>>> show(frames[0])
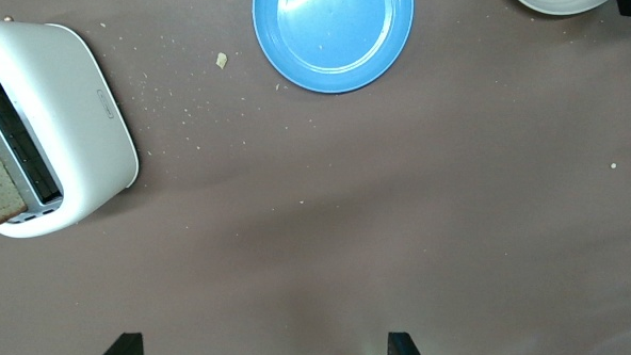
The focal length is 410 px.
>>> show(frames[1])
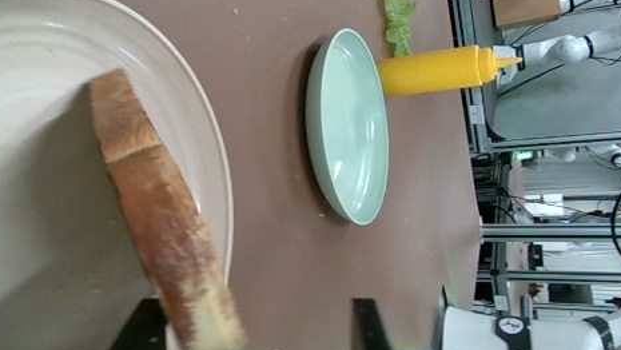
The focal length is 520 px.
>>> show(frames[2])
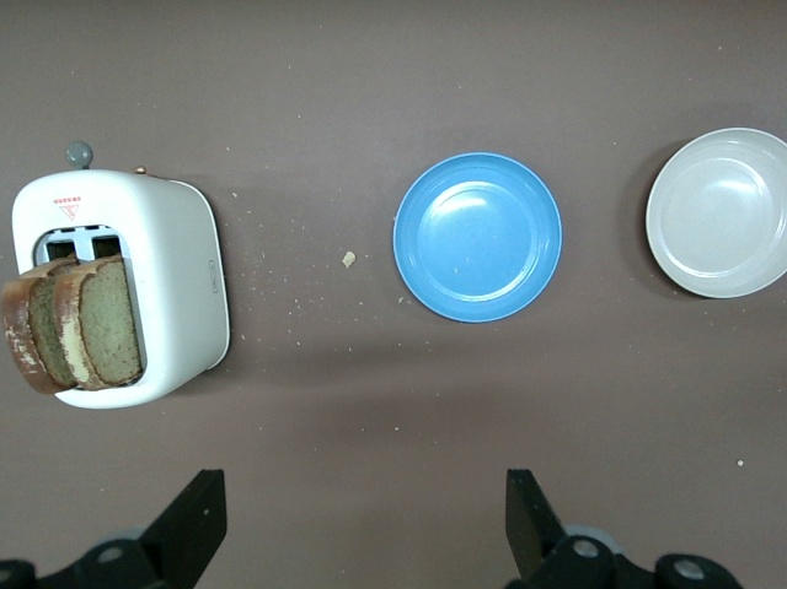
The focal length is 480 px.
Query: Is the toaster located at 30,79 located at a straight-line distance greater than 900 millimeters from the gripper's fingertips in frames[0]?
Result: nope
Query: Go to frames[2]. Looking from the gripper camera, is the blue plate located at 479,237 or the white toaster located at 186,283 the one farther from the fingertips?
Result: the blue plate
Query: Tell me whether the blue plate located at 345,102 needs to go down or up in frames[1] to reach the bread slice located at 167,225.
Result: down
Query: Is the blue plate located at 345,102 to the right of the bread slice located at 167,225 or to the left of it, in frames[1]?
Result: right
